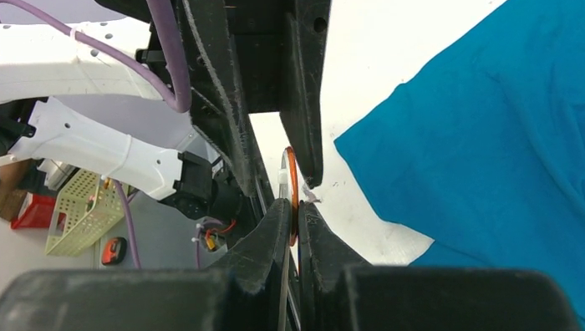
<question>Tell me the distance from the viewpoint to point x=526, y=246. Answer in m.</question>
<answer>About 0.337 m</answer>
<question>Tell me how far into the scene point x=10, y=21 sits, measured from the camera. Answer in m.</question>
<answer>About 0.586 m</answer>
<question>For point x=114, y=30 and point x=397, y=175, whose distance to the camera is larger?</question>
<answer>Point x=397, y=175</answer>
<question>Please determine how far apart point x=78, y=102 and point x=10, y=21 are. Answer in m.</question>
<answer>About 0.186 m</answer>
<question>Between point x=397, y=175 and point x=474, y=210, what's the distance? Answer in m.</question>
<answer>About 0.106 m</answer>
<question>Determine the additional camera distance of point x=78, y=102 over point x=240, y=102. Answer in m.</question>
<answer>About 0.570 m</answer>
